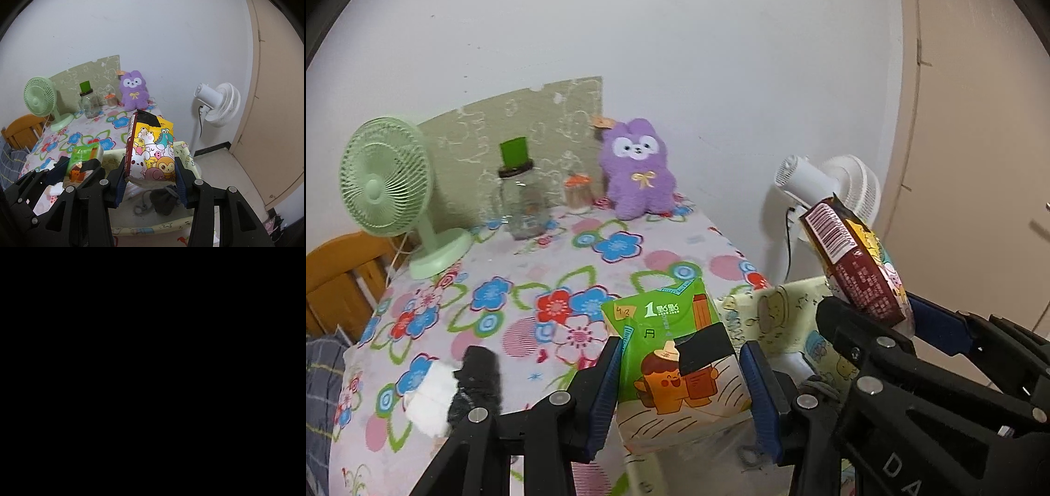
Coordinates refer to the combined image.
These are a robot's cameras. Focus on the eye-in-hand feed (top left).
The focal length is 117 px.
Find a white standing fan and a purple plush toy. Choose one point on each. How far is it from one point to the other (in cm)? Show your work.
White standing fan: at (218, 104), depth ≈ 56.9 cm
Purple plush toy: at (134, 91), depth ≈ 53.1 cm
Gap across the image ≈ 46.2 cm
Depth gap = 56.9 - 53.1 = 3.8 cm
Total distance = √(gap across the image² + depth gap²) = √(46.2² + 3.8²) = 46.4 cm
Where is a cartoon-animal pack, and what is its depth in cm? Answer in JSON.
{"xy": [152, 150], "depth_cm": 10.1}
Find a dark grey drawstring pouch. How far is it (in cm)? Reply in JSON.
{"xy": [163, 199], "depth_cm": 18.3}
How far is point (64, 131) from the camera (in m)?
0.479
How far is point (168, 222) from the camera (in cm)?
11.6
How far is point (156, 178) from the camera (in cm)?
9.0
